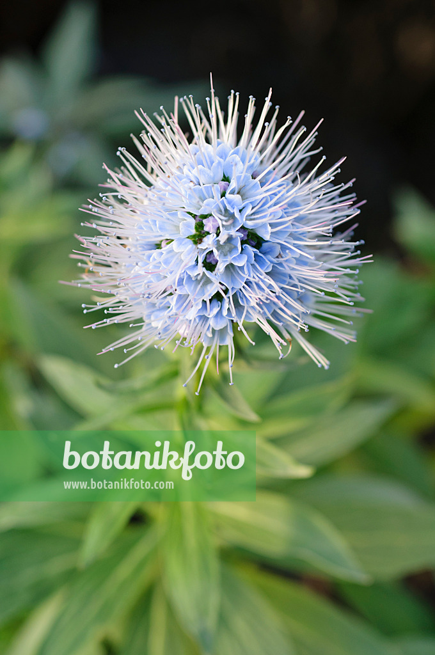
Whats the length of the central flower core
Answer in meters. 0.039
For the green leaf near (287, 535), is its width over 0.04 m? no
What's the spherical flower head near (221, 235)'s width (meters)? 0.055
